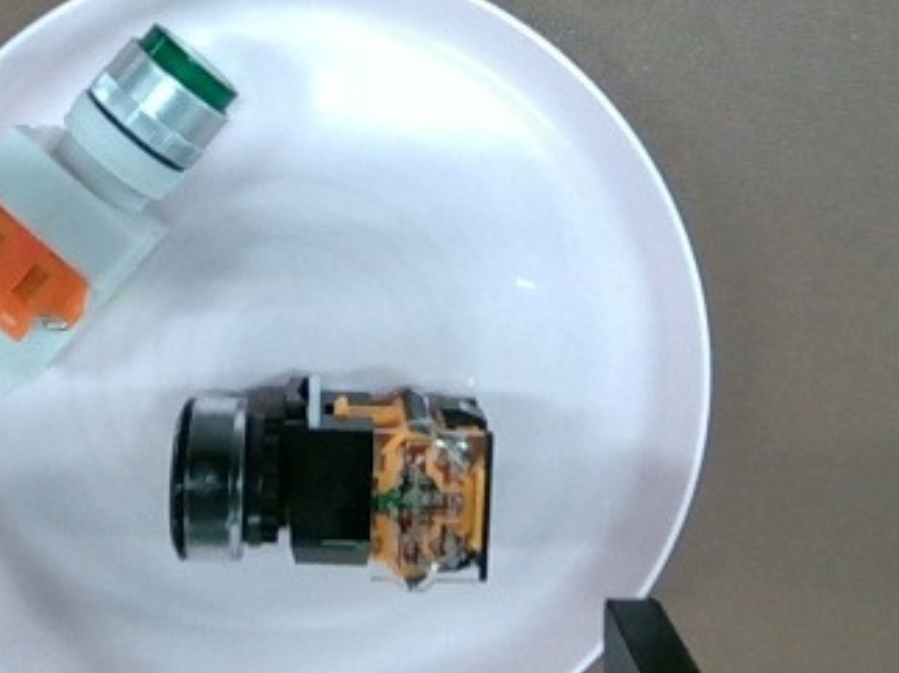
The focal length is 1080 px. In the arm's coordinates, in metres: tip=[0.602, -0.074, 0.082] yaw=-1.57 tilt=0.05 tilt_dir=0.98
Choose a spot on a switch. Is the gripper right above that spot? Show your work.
Switch: pixel (329, 485)
Spot straight below the gripper: (315, 490)
Gap right in the picture ≈ 0.003 m
Gap up in the picture ≈ 0.001 m
Picture right, in the arm's axes = (cos(yaw), sin(yaw)) = (cos(-1.57), sin(-1.57)) = (0.001, -1.000)
Picture up, in the arm's axes = (-sin(yaw), cos(yaw)) = (1.000, 0.001)
Move = gap right · picture right + gap up · picture up = 0.003 · (0.001, -1.000) + 0.001 · (1.000, 0.001) = (0.001, -0.003) m
Goal = tip + move = (0.602, -0.074) + (0.001, -0.003) = (0.603, -0.077) m
Length of the move = √(0.001² + (-0.003)²) = 0.003 m
Lined up (within 0.02 m)? 0.003 < 0.02, so yes
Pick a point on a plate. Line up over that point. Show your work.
Plate: pixel (574, 226)
Spot straight below the gripper: (315, 490)
Gap right in the picture ≈ 0.057 m
Gap up in the picture ≈ 0.053 m
Picture right, in the arm's axes = (cos(yaw), sin(yaw)) = (cos(-1.57), sin(-1.57)) = (0.001, -1.000)
Picture up, in the arm's axes = (-sin(yaw), cos(yaw)) = (1.000, 0.001)
Move = gap right · picture right + gap up · picture up = 0.057 · (0.001, -1.000) + 0.053 · (1.000, 0.001) = (0.053, -0.057) m
Goal = tip + move = (0.602, -0.074) + (0.053, -0.057) = (0.655, -0.131) m
Length of the move = √(0.053² + (-0.057)²) = 0.078 m
Lined up to begin with (within 0.02 m)? 0.078 ≥ 0.02, so no
